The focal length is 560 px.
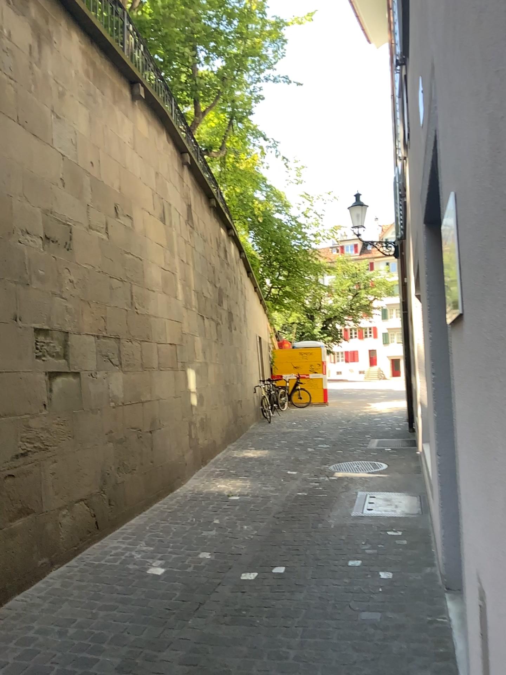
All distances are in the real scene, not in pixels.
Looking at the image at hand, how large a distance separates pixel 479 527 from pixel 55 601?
304 cm

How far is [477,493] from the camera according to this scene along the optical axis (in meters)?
1.08

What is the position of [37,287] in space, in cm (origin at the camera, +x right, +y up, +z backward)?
(-152, 34, -393)

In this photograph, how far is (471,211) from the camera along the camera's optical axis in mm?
1003

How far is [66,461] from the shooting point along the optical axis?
411 cm

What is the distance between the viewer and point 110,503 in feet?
15.4

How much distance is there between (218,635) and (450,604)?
1.22 m

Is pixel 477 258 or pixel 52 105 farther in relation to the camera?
pixel 52 105

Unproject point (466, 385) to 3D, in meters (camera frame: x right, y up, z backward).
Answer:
(0.43, -0.10, -1.15)

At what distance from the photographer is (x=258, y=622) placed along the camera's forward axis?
2959 millimetres

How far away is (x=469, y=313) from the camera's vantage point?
106cm

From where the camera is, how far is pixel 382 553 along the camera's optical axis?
12.6 feet

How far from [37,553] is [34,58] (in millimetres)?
3588

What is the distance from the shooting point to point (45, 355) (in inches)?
156

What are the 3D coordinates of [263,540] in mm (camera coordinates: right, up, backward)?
(72, -1554, -4270)

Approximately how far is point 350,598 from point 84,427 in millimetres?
2374

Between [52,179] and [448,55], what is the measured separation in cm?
364

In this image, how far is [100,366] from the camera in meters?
4.73

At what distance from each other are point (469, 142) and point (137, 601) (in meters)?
3.17
